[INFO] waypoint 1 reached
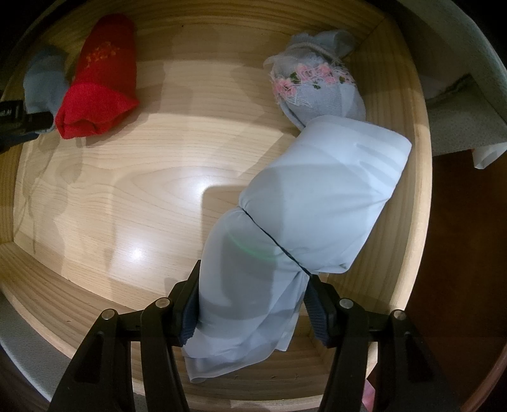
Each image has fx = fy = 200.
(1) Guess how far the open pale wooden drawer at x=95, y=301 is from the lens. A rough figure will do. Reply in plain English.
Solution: 115 mm or so.
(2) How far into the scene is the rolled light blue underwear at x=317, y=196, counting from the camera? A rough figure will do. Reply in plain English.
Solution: 70 mm.
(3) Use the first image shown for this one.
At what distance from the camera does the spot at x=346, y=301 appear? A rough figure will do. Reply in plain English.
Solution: 70 mm, roughly.
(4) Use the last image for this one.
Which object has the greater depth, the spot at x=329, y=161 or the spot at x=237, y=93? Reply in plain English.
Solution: The more distant is the spot at x=237, y=93.
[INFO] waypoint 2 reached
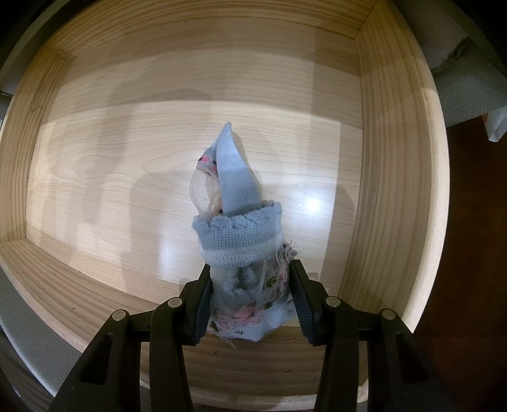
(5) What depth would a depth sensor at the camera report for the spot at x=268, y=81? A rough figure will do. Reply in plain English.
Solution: It's 108 mm away.
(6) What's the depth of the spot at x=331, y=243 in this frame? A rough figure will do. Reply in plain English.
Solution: The spot at x=331, y=243 sits about 118 mm away.
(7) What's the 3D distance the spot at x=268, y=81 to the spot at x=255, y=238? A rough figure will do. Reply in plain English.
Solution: Approximately 102 mm.
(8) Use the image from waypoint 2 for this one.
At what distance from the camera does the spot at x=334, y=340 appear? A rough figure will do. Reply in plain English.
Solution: The depth is 51 mm.
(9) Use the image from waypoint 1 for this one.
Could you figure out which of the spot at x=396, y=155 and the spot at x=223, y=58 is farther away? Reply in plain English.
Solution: The spot at x=223, y=58, by depth.
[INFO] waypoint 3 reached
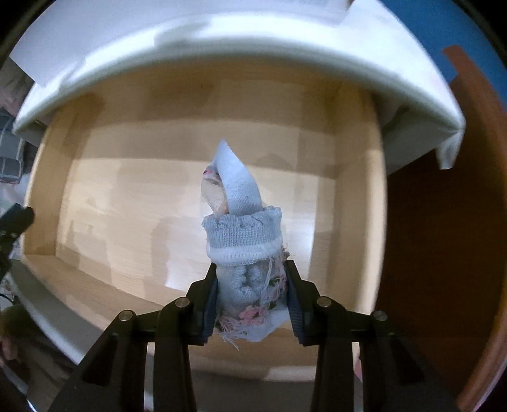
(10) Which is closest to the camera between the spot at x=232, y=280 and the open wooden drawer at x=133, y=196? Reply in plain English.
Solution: Should be the spot at x=232, y=280.
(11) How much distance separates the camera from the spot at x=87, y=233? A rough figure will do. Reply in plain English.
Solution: Depth: 178 mm.
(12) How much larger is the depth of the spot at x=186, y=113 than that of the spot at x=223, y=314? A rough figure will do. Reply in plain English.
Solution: Just about 102 mm.
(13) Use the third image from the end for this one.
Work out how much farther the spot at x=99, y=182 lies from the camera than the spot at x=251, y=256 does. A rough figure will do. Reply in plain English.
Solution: Something like 41 mm.
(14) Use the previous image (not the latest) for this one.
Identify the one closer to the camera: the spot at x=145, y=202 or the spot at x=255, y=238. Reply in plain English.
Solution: The spot at x=255, y=238, it seems.
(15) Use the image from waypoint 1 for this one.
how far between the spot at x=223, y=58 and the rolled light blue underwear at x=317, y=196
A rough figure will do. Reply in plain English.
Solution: I get 136 mm.
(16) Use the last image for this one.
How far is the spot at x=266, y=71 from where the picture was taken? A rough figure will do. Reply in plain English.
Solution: About 189 mm from the camera.
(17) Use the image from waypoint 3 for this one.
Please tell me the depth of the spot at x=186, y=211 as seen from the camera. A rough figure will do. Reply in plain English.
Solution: About 176 mm from the camera.
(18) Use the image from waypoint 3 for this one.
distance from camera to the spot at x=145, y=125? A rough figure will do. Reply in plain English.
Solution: I'd estimate 193 mm.
